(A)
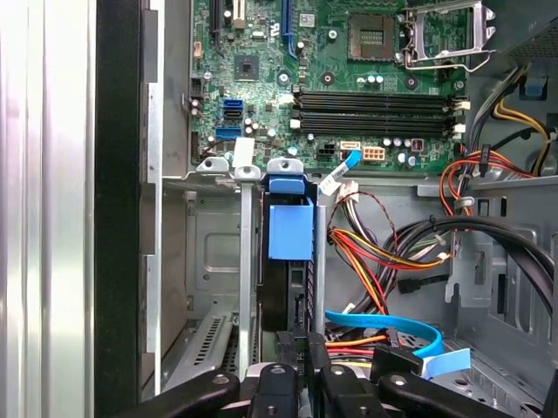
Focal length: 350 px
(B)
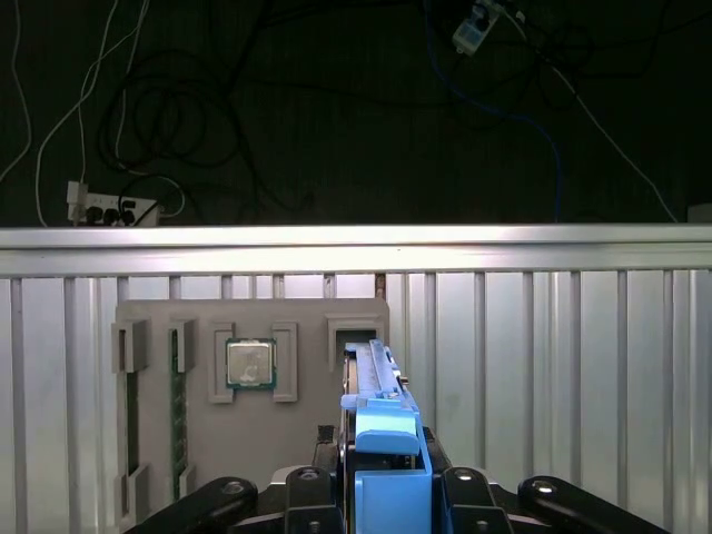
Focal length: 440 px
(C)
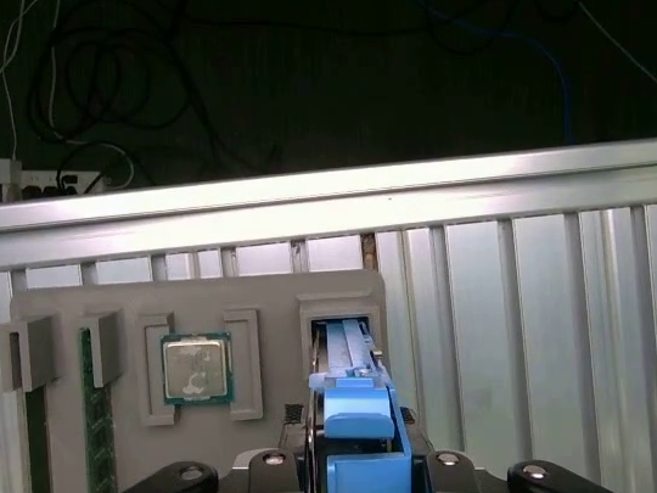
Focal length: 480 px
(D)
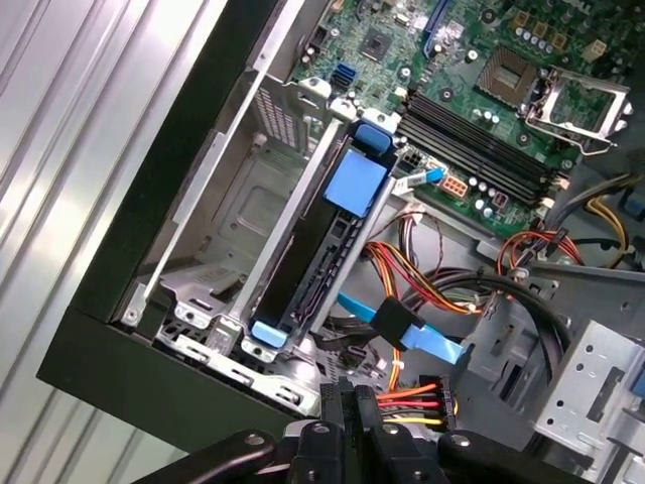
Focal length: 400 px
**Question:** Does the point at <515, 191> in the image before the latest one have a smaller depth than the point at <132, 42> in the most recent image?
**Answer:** Yes

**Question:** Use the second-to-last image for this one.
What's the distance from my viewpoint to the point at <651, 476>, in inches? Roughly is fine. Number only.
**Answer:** 11

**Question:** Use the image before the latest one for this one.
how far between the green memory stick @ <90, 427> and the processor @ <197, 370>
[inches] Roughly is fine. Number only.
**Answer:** 2

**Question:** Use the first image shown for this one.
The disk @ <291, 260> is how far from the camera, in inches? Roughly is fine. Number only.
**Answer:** 7

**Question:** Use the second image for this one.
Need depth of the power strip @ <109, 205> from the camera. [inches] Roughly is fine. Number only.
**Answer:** 45

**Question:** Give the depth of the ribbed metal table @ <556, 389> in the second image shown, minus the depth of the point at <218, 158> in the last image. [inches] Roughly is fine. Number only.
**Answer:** 7

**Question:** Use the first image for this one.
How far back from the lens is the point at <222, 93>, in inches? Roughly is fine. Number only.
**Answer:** 12

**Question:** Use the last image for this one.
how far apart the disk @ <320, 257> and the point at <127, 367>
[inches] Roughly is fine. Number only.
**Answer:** 4

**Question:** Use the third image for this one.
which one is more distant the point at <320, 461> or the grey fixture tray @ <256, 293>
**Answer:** grey fixture tray @ <256, 293>

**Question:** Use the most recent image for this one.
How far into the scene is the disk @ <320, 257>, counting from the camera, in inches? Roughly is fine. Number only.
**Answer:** 8

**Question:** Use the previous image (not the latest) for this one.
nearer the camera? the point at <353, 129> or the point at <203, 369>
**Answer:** point at <203, 369>

